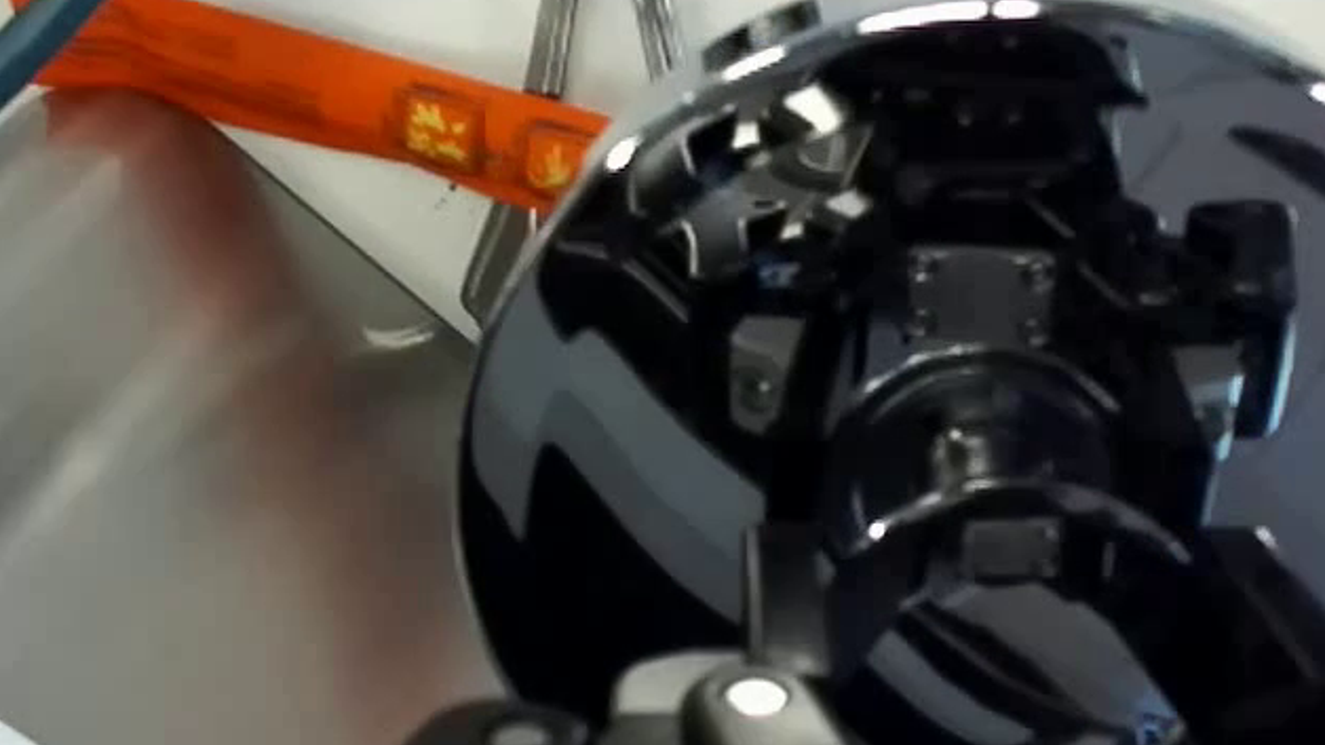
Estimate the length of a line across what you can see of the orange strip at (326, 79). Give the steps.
True span ~ 2.2 cm
Endpoints: (311, 140), (337, 40)
Apparent span = sqrt((337 - 311)**2 + (140 - 40)**2) = 103 px
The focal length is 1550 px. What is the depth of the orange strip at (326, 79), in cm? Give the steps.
Distance = focal length * true span / apparent span = 1550 * 2.2 / 103 = 33.1 cm
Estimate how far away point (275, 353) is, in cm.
32.0
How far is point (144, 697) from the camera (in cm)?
26.0
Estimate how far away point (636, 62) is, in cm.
30.9
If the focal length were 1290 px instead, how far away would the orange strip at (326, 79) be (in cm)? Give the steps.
Distance = focal length * true span / apparent span = 1290 * 2.2 / 103 = 27.6 cm
